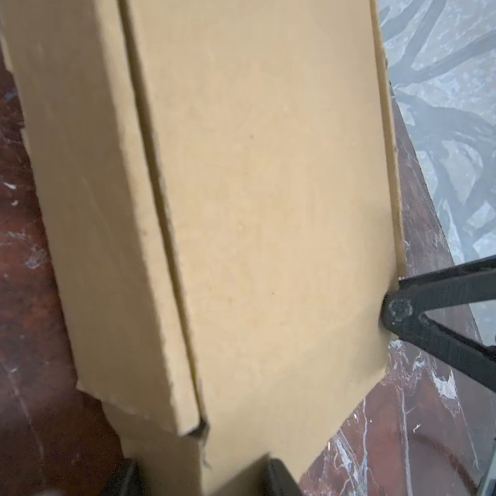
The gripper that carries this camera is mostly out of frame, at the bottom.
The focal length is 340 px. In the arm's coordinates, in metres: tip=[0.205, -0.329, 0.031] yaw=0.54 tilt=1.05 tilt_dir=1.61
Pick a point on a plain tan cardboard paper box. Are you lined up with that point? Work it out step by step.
Plain tan cardboard paper box: at (208, 113)
Going straight down, the gripper lands at: (199, 482)
Error right in the picture ≈ -0.032 m (measured in the arm's xy plane; from this camera angle, the point appears right of the landing spot)
Error up in the picture ≈ 0.074 m
Picture right, in the arm's axes = (cos(yaw), sin(yaw)) = (cos(0.54), sin(0.54)) = (0.858, 0.514)
Picture up, in the arm's axes = (-sin(yaw), cos(yaw)) = (-0.514, 0.858)
Move = error right × picture right + error up × picture up = -0.032 × (0.858, 0.514) + 0.074 × (-0.514, 0.858) = (-0.065, 0.047) m
New position = tip + move = (0.205, -0.329) + (-0.065, 0.047) = (0.140, -0.282) m
Distance to move = √((-0.065)² + 0.047²) = 0.080 m
Lined up (within 0.02 m)? 0.080 ≥ 0.02, so no
